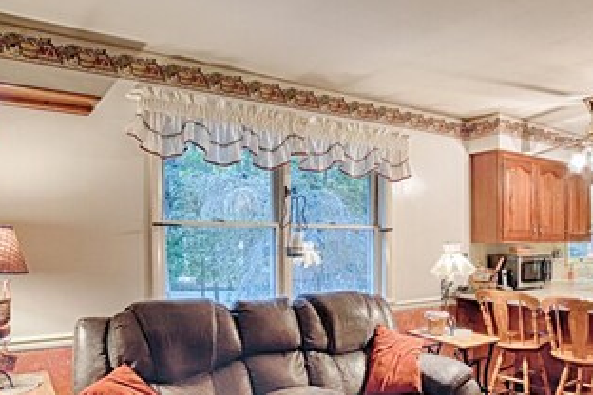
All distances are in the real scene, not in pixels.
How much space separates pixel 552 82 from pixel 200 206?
2.68 metres

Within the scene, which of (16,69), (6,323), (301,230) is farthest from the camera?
(301,230)

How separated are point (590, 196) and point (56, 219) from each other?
5280 millimetres

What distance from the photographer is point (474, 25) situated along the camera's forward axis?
2.83 metres

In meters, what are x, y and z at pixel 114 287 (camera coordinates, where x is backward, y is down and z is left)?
(-3.32, 0.56, 1.06)

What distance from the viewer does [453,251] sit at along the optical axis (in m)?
4.31

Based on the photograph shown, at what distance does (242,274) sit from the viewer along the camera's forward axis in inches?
151

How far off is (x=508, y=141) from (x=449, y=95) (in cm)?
101

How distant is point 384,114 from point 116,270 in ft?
8.04

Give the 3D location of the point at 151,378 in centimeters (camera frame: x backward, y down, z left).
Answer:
(-275, 94, 72)

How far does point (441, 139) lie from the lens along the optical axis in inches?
190

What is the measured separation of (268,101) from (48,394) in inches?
92.6

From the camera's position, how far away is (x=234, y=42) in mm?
3286

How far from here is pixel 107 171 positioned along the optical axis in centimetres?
337

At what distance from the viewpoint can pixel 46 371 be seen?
3.08m

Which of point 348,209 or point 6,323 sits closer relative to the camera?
point 6,323

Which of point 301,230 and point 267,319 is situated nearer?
point 267,319

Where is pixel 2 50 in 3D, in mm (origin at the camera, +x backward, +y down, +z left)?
(-3157, -754, 1514)

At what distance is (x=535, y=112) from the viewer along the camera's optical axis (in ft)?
15.1

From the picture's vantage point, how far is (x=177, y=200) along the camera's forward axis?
3638 mm

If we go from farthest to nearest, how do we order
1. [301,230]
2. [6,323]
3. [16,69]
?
1. [301,230]
2. [16,69]
3. [6,323]

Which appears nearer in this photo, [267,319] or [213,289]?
[267,319]

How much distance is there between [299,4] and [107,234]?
5.72 feet
